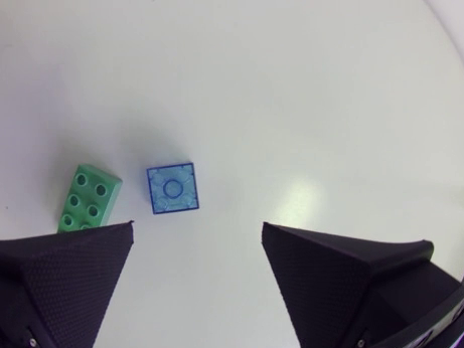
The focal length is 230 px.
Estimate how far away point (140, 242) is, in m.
0.165
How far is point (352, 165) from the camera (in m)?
0.176
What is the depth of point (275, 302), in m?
0.177
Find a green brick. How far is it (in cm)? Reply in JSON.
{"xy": [94, 190], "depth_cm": 14.0}
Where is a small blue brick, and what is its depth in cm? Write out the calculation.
Pixel: (172, 179)
Edge pixels: (169, 166), (176, 212)
Size in the image = √((176 - 169)² + (212 - 166)²) = 47 px
Physical size ≈ 3.0 cm
Depth = focal length · physical size / size in the image = 230 · 3.0 / 47 = 14.7 cm
